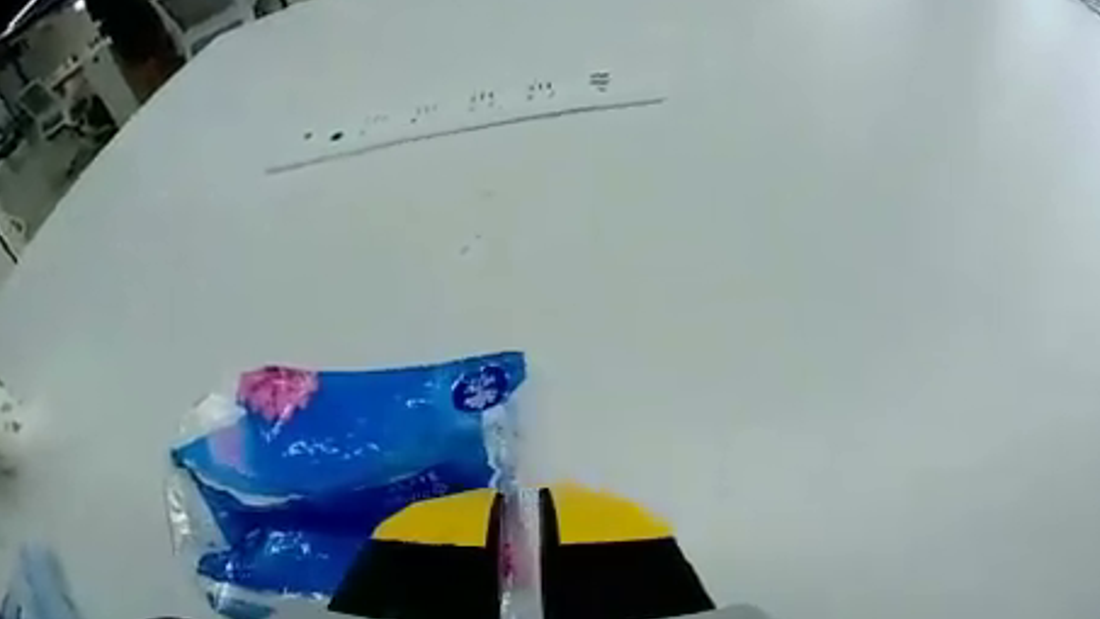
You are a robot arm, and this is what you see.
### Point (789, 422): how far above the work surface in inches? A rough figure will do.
0 inches

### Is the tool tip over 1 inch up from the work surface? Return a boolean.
true

